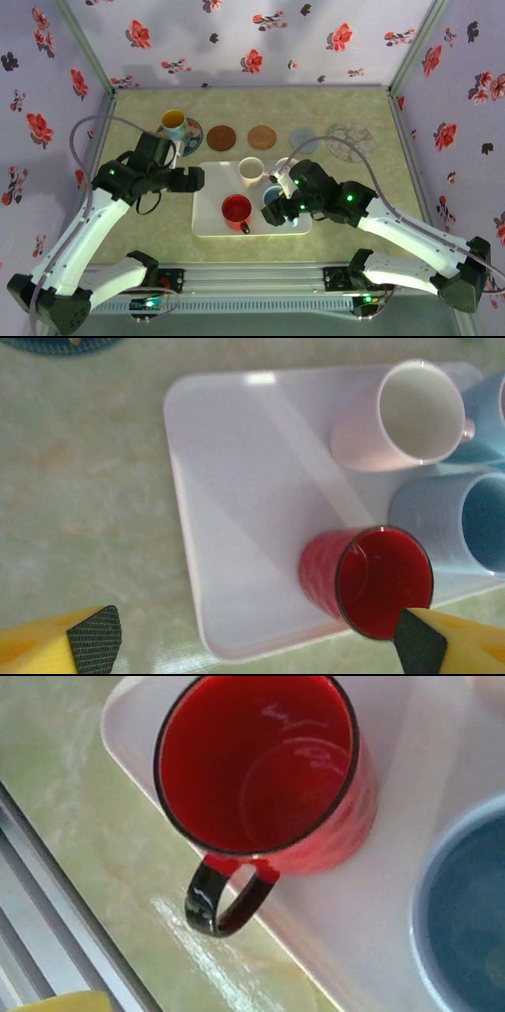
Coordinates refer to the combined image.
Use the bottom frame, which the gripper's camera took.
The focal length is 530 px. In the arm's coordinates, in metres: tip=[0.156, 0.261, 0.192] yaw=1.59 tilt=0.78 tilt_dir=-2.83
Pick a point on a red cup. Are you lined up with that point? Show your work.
Red cup: pixel (261, 772)
Spot straight below the gripper: (415, 982)
Offset right in the image ≈ -0.073 m
Offset up in the image ≈ 0.112 m
Image right, in the arm's axes = (cos(yaw), sin(yaw)) = (cos(1.59), sin(1.59)) = (-0.019, 1.000)
Image up, in the arm's axes = (-sin(yaw), cos(yaw)) = (-1.000, -0.019)
Move = offset right · image right + offset up · image up = -0.073 · (-0.019, 1.000) + 0.112 · (-1.000, -0.019) = (-0.111, -0.075) m
New position = tip + move = (0.156, 0.261) + (-0.111, -0.075) = (0.045, 0.186) m
Distance to move = √((-0.111)² + (-0.075)²) = 0.134 m
Lined up (within 0.02 m)? 0.134 ≥ 0.02, so no
